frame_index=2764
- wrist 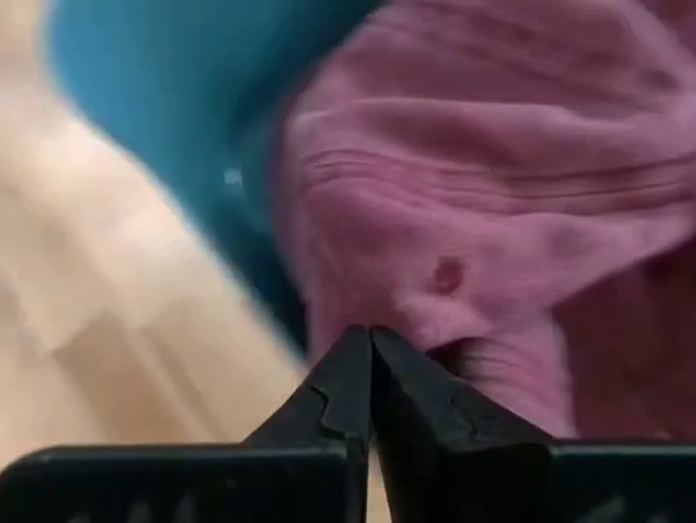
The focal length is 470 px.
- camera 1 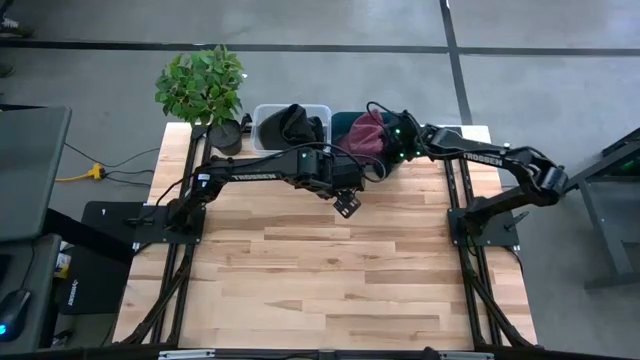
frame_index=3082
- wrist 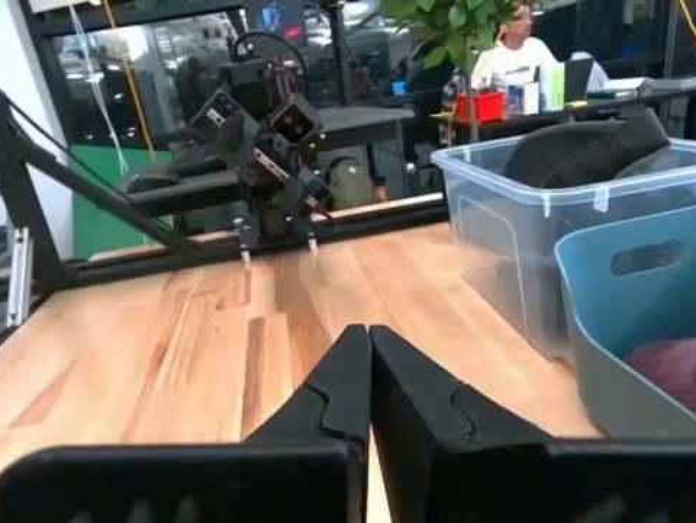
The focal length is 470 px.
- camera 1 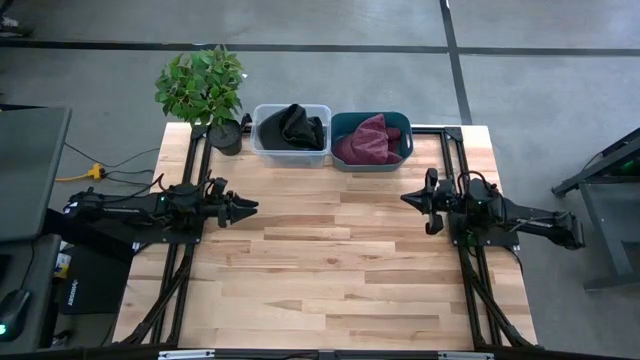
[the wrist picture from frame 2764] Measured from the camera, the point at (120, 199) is 259 millimeters away.
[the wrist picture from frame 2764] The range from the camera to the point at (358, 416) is 65 millimeters.
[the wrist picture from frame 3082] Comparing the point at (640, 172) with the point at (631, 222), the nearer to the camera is the point at (631, 222).
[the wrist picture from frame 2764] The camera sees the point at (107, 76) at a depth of 160 millimeters.
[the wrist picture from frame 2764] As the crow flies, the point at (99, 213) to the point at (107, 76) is 118 millimeters.
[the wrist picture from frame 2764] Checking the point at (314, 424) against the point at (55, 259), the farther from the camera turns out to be the point at (55, 259).
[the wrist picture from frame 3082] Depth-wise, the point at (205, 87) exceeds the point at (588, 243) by 3262 millimeters.
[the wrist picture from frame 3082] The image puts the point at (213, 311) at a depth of 584 millimeters.
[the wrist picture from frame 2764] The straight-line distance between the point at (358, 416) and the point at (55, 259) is 247 millimeters.
